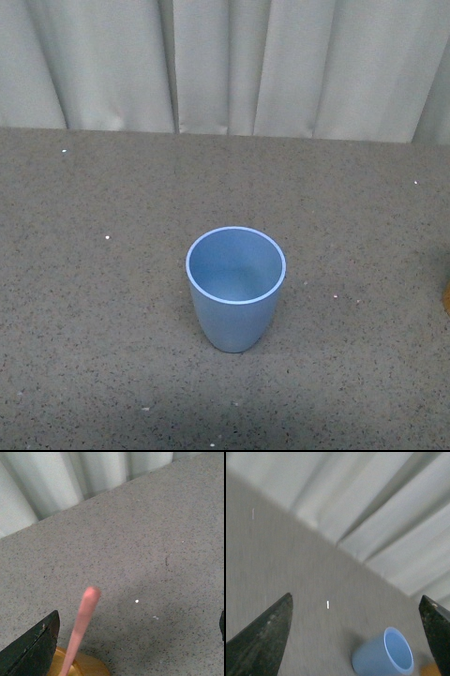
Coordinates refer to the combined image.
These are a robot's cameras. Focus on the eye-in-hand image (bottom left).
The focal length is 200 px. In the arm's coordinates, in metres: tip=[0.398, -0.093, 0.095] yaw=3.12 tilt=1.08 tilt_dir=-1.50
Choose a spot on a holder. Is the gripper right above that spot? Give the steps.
Holder: pixel (79, 674)
Going straight down, the gripper lands at: (146, 662)
Gap right in the image ≈ -0.050 m
Gap up in the image ≈ -0.023 m
Image right, in the arm's axes = (cos(yaw), sin(yaw)) = (cos(3.12), sin(3.12)) = (-1.000, 0.022)
Image up, in the arm's axes = (-sin(yaw), cos(yaw)) = (-0.022, -1.000)
Move = gap right × image right + gap up × image up = -0.050 × (-1.000, 0.022) + (-0.023) × (-0.022, -1.000) = (0.051, 0.022) m
Target = tip + move = (0.398, -0.093) + (0.051, 0.022) = (0.449, -0.071) m
Length of the move = √(0.051² + 0.022²) = 0.056 m
Lined up (within 0.02 m)? 0.056 ≥ 0.02, so no
